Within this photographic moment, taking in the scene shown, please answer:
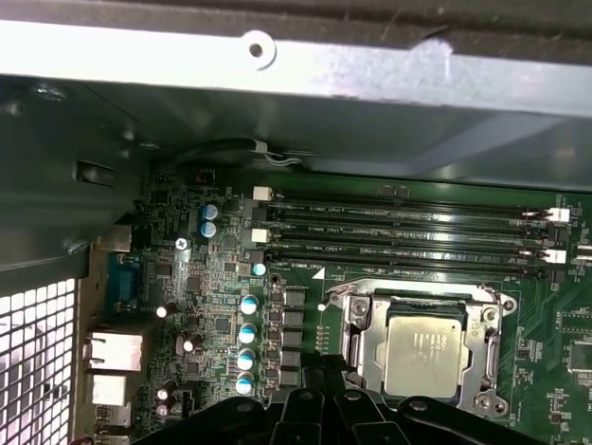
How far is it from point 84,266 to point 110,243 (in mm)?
14

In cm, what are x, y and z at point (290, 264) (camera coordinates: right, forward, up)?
(-0.3, 19.8, -2.2)

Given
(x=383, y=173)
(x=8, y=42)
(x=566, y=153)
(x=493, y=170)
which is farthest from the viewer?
(x=383, y=173)

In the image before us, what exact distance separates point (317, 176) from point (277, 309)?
7.4 centimetres

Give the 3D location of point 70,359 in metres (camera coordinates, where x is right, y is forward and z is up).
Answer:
(-0.097, 0.159, -0.059)

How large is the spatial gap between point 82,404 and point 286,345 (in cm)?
9.8

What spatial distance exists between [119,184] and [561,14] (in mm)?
131

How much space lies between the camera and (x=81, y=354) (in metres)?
0.166

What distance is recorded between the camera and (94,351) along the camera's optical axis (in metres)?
0.168

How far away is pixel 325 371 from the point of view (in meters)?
0.135

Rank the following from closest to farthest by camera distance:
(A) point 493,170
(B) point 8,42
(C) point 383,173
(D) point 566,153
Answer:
(B) point 8,42
(D) point 566,153
(A) point 493,170
(C) point 383,173

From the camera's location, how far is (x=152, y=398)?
0.197 meters

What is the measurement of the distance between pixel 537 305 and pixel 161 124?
0.680 feet

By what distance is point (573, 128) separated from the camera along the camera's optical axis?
3.66 inches

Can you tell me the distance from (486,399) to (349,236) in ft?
0.372

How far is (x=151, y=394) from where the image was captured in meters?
0.197

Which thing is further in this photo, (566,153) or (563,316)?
(563,316)

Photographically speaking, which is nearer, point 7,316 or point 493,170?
point 7,316

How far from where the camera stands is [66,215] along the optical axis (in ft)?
0.370

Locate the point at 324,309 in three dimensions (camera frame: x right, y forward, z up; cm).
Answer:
(1.5, 19.9, -4.6)

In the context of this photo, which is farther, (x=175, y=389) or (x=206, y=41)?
(x=175, y=389)

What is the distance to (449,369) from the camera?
193mm

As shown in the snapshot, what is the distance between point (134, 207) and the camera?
0.633 feet
